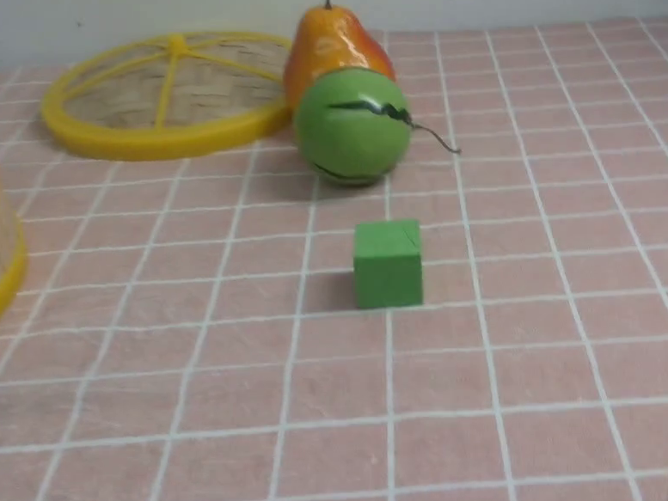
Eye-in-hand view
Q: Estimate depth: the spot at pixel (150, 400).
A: Looks like 37.6 cm.
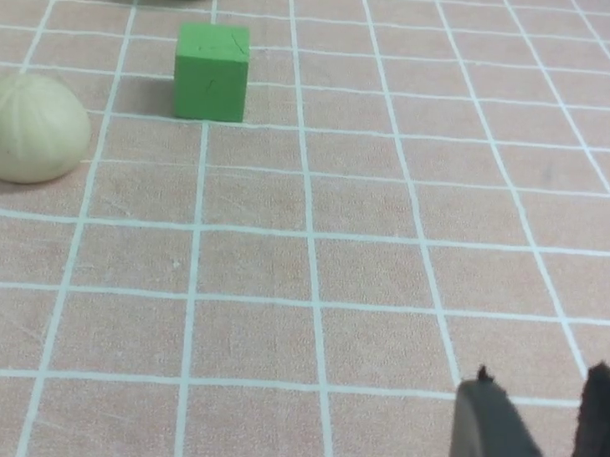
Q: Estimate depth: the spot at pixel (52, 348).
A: Looks like 25.8 cm.
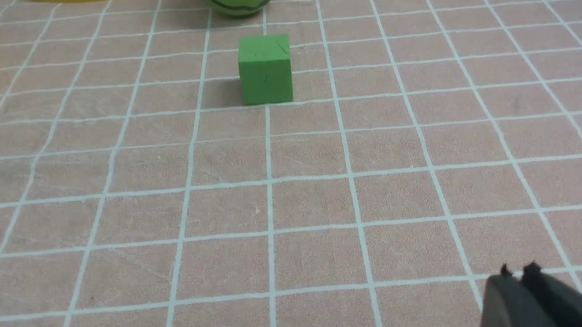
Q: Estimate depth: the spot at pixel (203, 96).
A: Looks like 39.5 cm.
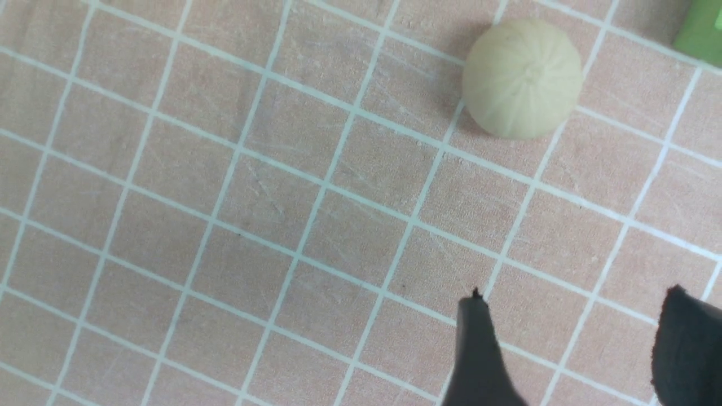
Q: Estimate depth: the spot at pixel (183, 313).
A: Looks like 27.5 cm.
